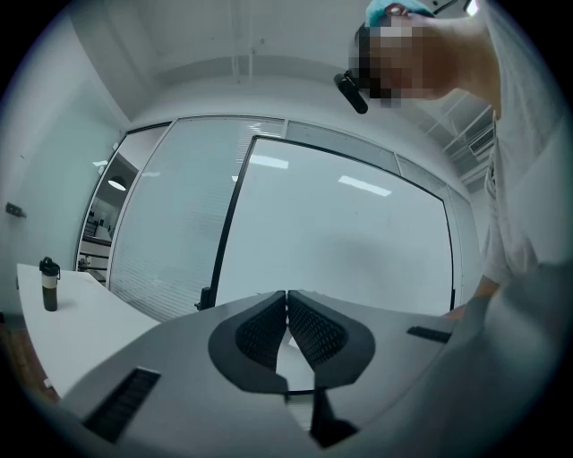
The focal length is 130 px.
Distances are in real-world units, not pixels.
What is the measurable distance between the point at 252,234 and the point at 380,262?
440 millimetres

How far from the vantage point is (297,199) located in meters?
0.425

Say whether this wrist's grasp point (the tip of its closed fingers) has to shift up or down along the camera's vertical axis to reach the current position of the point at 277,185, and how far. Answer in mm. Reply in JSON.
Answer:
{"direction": "up", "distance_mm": 193}

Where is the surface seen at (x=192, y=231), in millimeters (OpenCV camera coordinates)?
(-529, 16, 666)

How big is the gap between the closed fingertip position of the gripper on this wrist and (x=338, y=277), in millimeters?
323

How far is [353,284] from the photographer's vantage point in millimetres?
381

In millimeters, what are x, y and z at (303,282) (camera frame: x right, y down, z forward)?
(45, 152, 365)

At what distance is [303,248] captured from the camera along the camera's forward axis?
389 mm

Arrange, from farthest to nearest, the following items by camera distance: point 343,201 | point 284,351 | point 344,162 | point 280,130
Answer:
1. point 280,130
2. point 344,162
3. point 343,201
4. point 284,351

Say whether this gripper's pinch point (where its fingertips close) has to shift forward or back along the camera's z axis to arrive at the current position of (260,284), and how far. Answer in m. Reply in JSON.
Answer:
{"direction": "forward", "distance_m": 0.238}

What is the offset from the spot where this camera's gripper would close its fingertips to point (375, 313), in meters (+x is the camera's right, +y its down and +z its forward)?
(0.044, -0.003, -0.046)

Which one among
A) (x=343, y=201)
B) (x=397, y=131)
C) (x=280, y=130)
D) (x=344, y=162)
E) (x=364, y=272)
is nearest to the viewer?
(x=364, y=272)

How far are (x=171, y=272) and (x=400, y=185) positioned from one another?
1261 mm

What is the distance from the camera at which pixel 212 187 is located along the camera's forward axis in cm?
74.4

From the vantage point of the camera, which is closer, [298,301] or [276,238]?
[298,301]

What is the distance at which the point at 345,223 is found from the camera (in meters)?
0.428

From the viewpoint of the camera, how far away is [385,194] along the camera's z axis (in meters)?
0.490

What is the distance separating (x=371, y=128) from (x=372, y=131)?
0.042m

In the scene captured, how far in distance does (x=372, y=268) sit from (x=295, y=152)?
1.650 ft

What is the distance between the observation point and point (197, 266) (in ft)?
2.048

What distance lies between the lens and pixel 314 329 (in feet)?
0.243

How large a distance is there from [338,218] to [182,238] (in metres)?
0.792

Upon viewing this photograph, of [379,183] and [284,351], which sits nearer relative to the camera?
[284,351]

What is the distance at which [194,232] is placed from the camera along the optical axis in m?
0.666

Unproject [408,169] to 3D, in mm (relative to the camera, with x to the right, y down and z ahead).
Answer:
(1237, -600, 1038)

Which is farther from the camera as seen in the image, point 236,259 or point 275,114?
point 275,114

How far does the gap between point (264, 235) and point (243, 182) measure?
0.187 m
